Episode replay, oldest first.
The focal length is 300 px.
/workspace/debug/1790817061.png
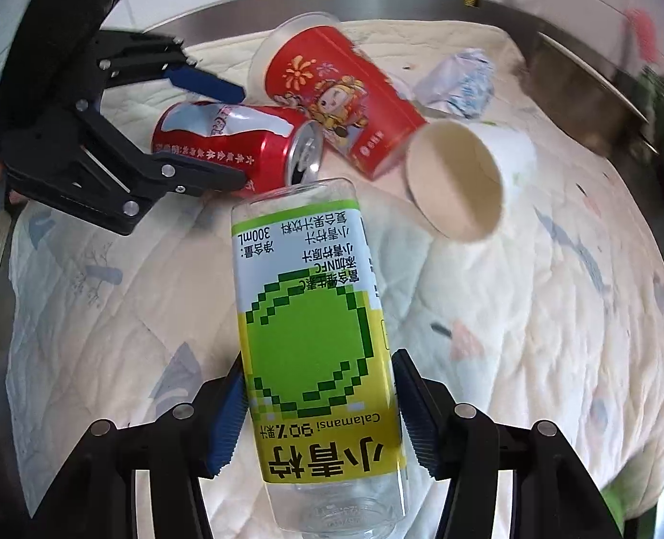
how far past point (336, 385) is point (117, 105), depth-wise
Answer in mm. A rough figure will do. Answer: Approximately 150 millimeters
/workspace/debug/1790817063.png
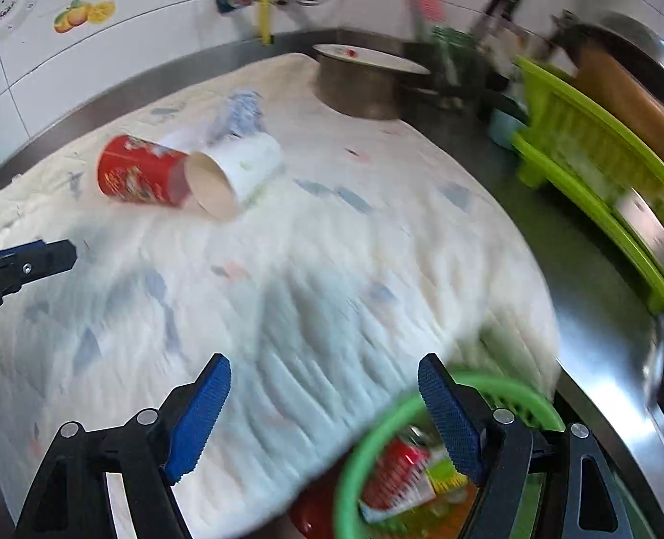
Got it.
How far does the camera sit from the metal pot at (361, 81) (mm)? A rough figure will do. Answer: Approximately 365 millimeters
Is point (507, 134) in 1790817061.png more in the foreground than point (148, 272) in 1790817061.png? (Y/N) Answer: Y
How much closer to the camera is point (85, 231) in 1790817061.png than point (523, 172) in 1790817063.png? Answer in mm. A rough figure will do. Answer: 161 millimeters
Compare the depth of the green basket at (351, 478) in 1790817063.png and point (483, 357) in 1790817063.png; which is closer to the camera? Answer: The green basket at (351, 478) in 1790817063.png
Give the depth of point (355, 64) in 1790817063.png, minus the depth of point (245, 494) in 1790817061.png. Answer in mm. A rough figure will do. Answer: 230 millimeters
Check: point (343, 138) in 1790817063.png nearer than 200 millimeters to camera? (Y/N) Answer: N
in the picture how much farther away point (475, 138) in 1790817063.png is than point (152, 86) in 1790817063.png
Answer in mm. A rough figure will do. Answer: Approximately 92 millimeters
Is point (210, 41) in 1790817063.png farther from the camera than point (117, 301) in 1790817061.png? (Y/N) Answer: Y
